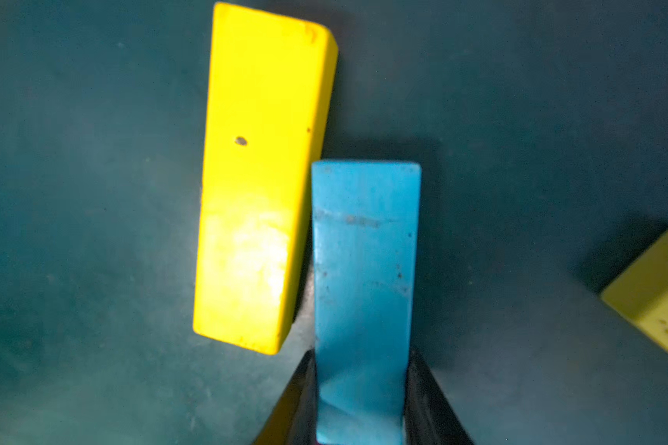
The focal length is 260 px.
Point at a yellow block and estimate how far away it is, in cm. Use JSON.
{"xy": [273, 55], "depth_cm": 6.5}
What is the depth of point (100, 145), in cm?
9.2
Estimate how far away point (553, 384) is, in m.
0.093
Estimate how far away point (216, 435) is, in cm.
11.4
